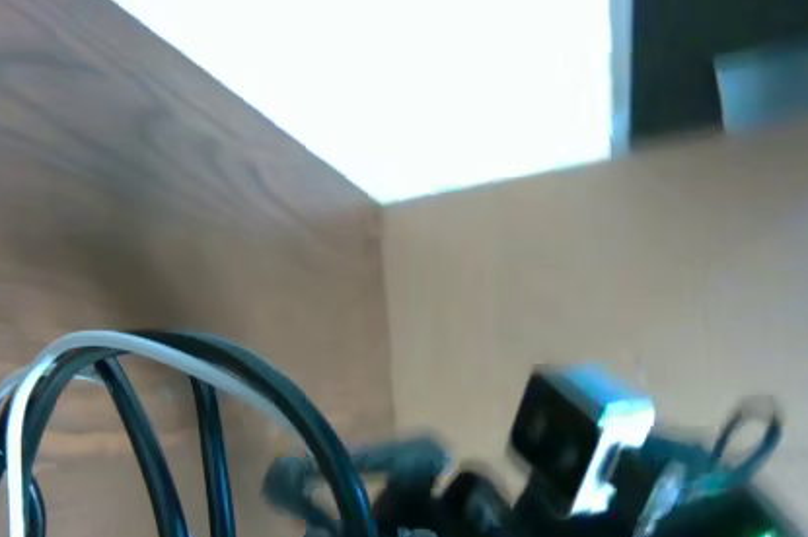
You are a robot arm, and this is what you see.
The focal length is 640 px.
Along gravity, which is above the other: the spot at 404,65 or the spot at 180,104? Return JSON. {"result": "spot at 404,65"}
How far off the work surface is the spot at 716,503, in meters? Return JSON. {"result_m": 0.367}
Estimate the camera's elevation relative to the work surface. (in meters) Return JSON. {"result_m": 0.334}
